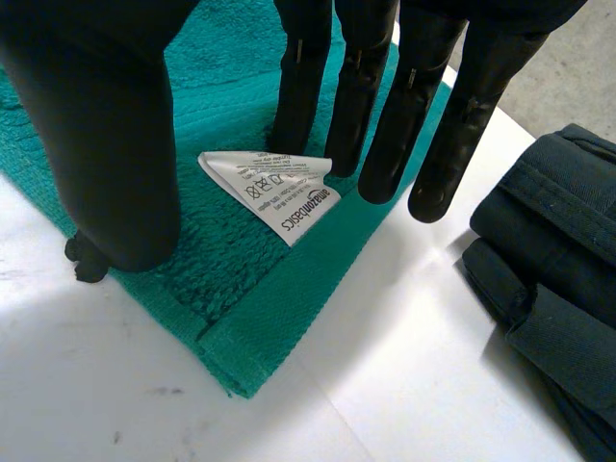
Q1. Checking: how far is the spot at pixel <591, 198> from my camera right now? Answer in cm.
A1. 14.7 centimetres

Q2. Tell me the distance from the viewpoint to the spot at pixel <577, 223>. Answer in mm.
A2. 143 millimetres

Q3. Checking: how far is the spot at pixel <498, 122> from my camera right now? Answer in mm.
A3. 458 millimetres

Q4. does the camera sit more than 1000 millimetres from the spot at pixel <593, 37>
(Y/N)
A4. N

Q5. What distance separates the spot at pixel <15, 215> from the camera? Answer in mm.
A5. 98 millimetres

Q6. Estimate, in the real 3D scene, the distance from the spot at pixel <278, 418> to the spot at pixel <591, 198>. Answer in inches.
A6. 5.6 inches

